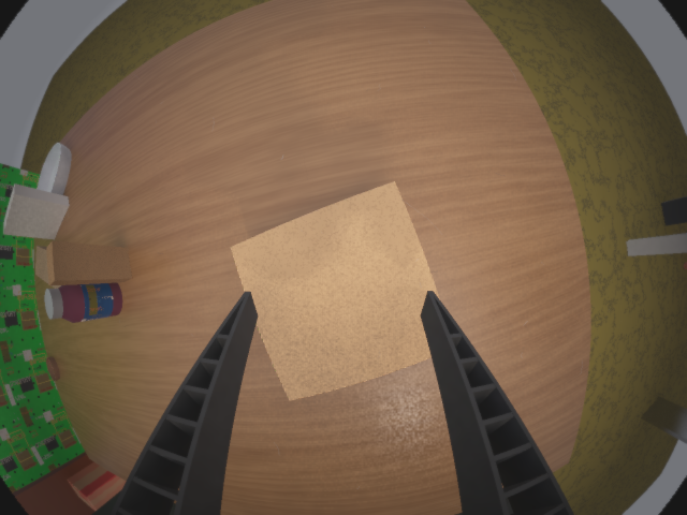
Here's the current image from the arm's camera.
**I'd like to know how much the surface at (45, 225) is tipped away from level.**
90°

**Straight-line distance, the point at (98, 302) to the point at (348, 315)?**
26.5 centimetres

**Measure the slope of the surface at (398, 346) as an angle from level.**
0°

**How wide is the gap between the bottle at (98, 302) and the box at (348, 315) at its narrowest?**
19.5 centimetres

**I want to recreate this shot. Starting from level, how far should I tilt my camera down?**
85°

